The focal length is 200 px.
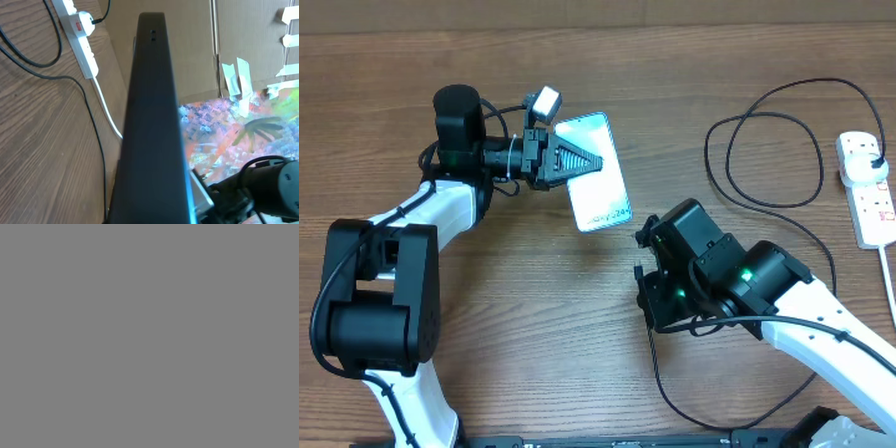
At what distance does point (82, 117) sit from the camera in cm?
46.4

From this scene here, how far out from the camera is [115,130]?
65.5 cm

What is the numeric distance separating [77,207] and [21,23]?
1.061ft

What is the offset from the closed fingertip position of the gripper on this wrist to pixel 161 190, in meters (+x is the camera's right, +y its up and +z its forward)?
(0.001, 0.015, -0.046)

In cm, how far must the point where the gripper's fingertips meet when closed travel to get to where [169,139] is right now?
4.4

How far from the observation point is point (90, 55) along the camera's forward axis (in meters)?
0.516

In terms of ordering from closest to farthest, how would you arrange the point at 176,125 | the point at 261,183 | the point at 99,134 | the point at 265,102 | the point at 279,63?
the point at 176,125, the point at 261,183, the point at 99,134, the point at 279,63, the point at 265,102

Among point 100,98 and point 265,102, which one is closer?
point 100,98

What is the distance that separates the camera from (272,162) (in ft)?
0.972

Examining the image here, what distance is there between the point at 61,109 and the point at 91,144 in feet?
0.423

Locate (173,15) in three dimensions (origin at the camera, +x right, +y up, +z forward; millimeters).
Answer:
(97, 391, 811)

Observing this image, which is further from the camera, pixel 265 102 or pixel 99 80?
pixel 265 102

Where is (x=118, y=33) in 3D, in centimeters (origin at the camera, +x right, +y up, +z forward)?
(-13.0, 32.8, 84.5)

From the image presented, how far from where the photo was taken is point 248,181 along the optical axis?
255 mm

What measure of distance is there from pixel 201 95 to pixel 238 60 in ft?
0.747

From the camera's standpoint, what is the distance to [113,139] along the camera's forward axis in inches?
25.19

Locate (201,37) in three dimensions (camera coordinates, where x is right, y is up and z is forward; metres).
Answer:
(0.223, 0.318, 0.857)

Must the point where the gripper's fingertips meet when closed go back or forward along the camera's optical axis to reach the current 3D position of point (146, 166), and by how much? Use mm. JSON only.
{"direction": "back", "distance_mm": 41}

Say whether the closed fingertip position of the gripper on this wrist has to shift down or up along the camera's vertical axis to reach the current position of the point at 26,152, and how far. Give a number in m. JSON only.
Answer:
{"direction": "down", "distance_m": 0.021}

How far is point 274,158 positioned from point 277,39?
77.3cm

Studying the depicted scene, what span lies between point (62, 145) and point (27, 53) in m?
0.162

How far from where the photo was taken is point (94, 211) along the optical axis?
6.1 centimetres

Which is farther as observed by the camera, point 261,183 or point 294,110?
point 294,110

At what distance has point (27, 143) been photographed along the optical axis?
285mm

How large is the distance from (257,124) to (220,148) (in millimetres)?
246

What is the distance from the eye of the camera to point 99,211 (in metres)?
0.062

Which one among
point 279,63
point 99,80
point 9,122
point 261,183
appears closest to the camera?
point 261,183
